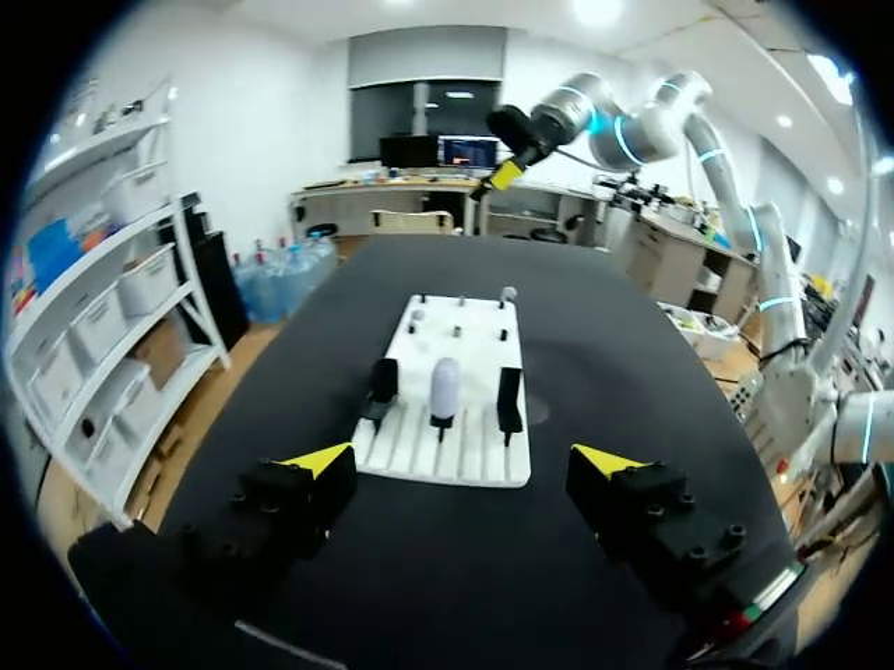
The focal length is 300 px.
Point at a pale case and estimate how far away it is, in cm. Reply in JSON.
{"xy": [443, 387], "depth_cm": 24.5}
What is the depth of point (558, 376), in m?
0.336
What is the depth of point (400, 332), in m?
0.384
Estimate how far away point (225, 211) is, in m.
1.415
